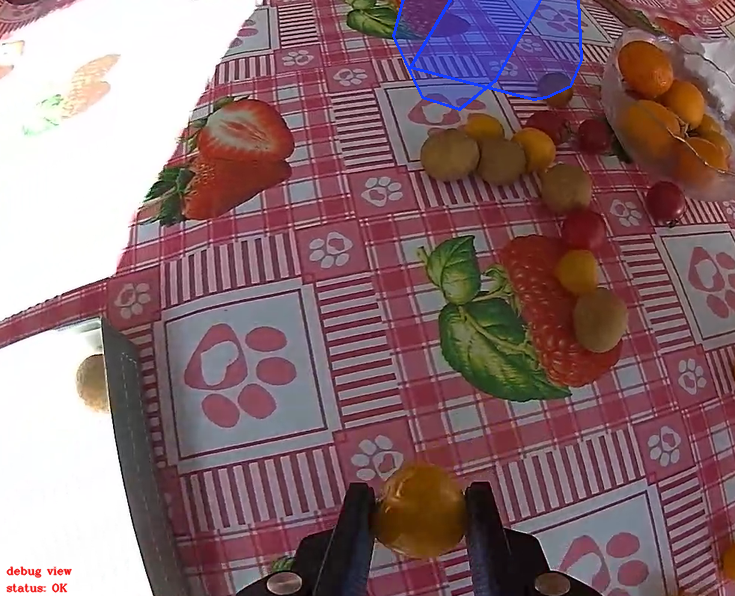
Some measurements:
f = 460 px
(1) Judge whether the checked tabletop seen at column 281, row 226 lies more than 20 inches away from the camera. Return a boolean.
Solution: false
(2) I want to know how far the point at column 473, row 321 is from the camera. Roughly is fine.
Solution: 8 inches
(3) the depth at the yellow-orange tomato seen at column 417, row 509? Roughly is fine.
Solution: 4 inches
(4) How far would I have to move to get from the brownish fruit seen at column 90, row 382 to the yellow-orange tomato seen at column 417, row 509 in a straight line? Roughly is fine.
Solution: 6 inches
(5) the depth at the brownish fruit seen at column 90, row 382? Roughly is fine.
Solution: 6 inches
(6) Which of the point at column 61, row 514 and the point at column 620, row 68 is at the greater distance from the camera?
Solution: the point at column 620, row 68
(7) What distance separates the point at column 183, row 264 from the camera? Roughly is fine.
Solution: 8 inches
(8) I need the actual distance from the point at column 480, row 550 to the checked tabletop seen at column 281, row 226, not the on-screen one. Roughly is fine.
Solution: 7 inches
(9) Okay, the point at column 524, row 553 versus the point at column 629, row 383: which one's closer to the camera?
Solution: the point at column 524, row 553
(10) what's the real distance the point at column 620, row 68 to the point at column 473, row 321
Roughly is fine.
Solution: 7 inches
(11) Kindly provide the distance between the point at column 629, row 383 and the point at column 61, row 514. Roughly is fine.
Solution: 10 inches
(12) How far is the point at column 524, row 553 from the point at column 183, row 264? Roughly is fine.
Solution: 7 inches
